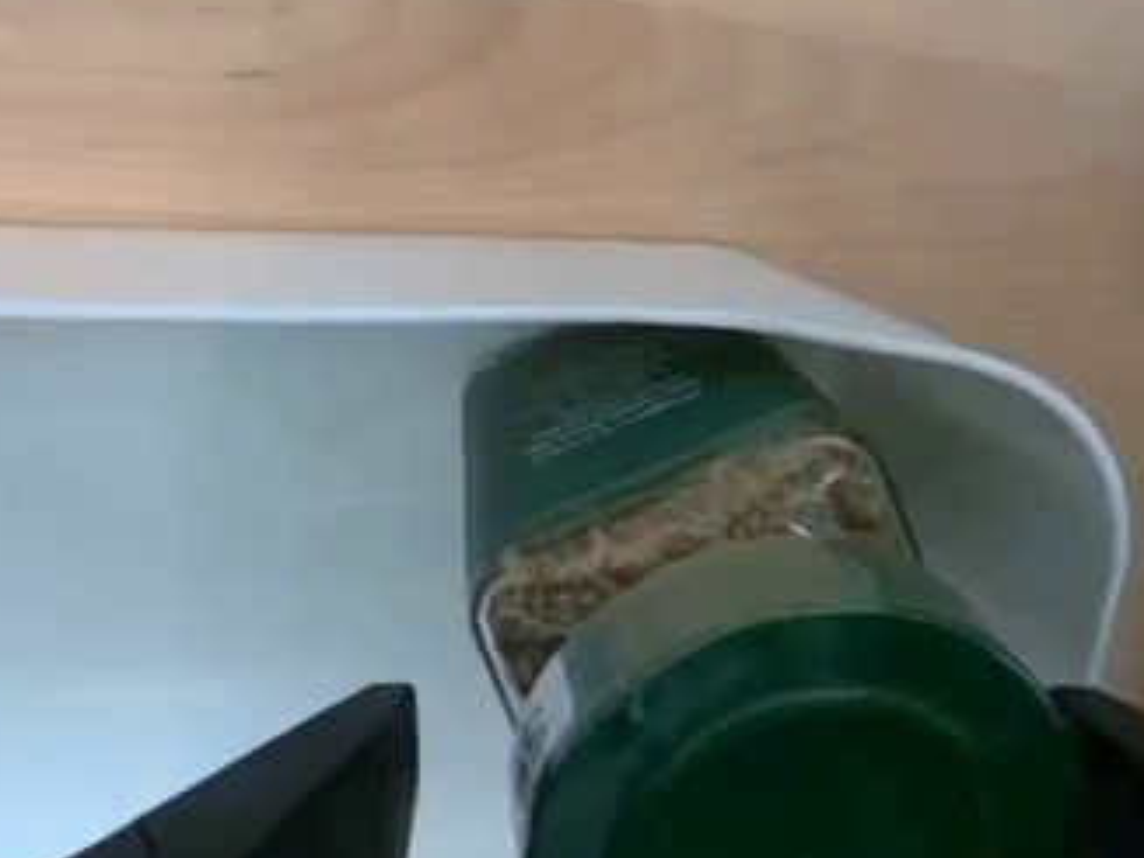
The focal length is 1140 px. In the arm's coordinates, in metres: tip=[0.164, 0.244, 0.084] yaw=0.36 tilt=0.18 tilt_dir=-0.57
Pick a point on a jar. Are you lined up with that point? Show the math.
Jar: pixel (729, 737)
Spot straight below the gripper: (730, 724)
Offset right in the image: about -0.004 m
Offset up in the image: about 0.014 m
Image right, in the arm's axes = (cos(yaw), sin(yaw)) = (cos(0.36), sin(0.36)) = (0.936, 0.352)
Image up, in the arm's axes = (-sin(yaw), cos(yaw)) = (-0.352, 0.936)
Move = offset right * image right + offset up * image up = -0.004 * (0.936, 0.352) + 0.014 * (-0.352, 0.936) = (-0.009, 0.012) m
Goal = tip + move = (0.164, 0.244) + (-0.009, 0.012) = (0.155, 0.256) m
Length of the move = sqrt((-0.009)^2 + 0.012^2) = 0.015 m
Lined up (within 0.02 m)? 0.015 < 0.02, so yes
